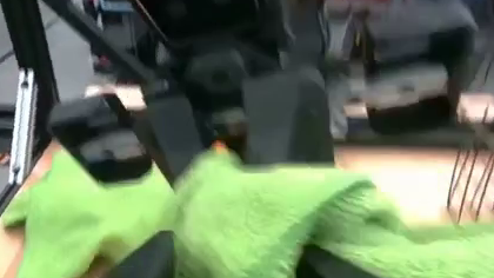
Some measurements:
(1) Is the fingertip distance to the green towel at pixel (244, 213) shorter than 1 cm? Answer yes or no.
Solution: no
